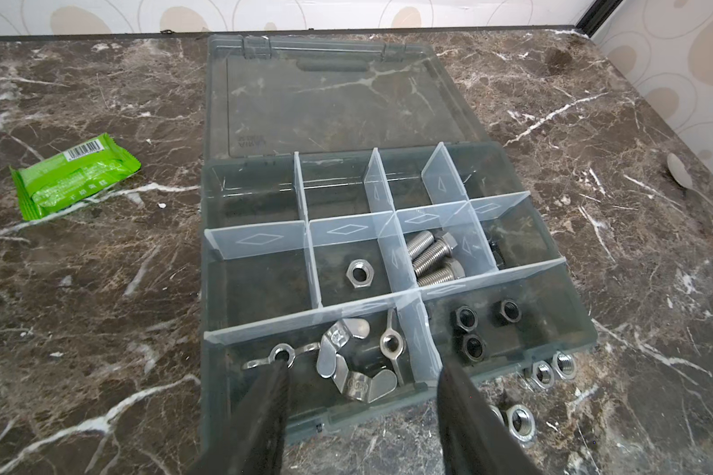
**Question:** Suppose this picture is shown in an ordinary, unmirrored preview. Does the green packet at <78, 172> appear on the left or right side of the silver nut at <361, 272>?
**Answer:** Left

**Question:** From the camera's view, to catch the silver nut at <361, 272> before it topples sideways into the green packet at <78, 172>, put the support on its right or left side?
**Answer:** Left

